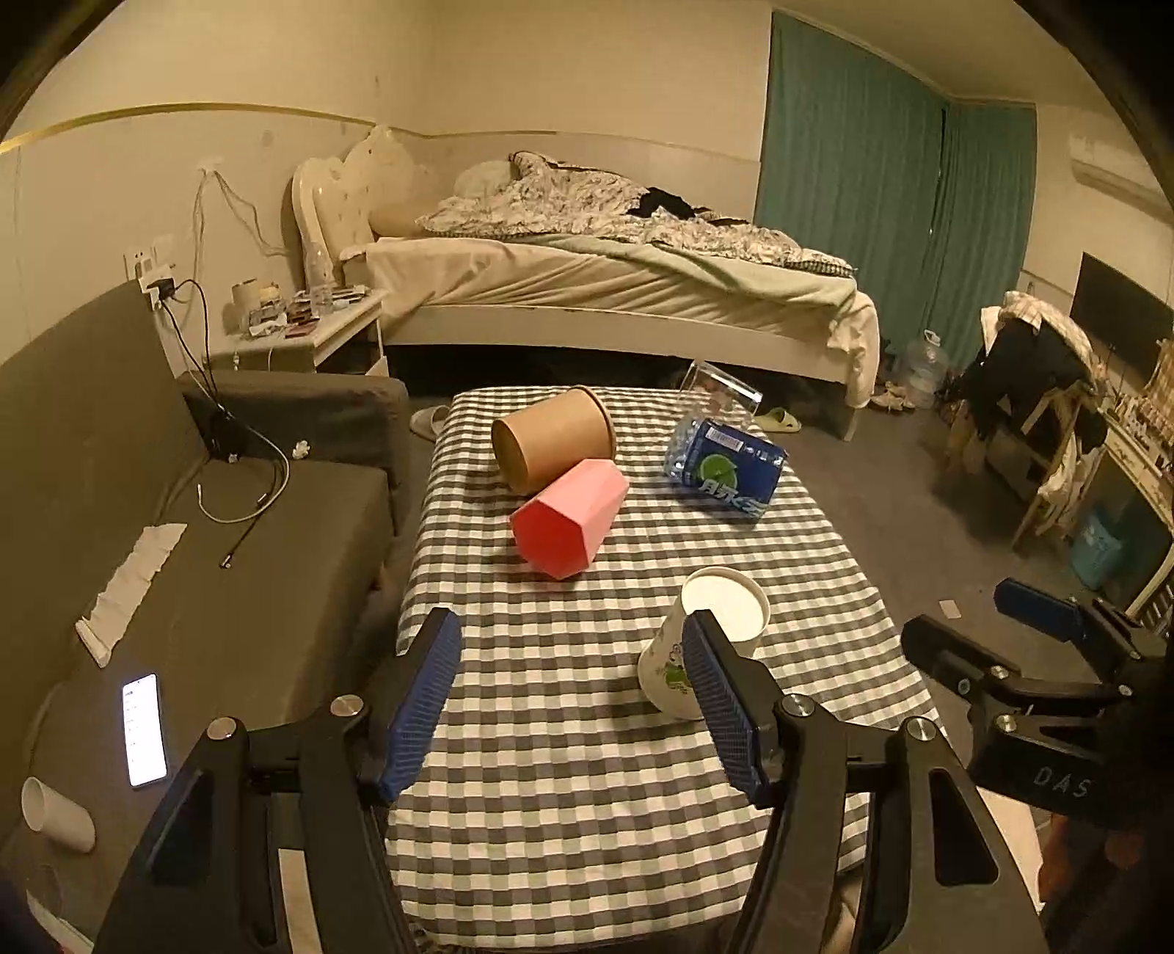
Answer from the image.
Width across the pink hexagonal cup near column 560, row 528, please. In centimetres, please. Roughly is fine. 6 centimetres.
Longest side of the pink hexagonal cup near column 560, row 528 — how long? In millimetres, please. 106 millimetres.
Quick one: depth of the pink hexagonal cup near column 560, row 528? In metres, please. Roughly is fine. 0.32 metres.
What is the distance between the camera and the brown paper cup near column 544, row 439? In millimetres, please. 377 millimetres.
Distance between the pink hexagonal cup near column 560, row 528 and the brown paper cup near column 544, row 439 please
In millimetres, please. 94 millimetres.
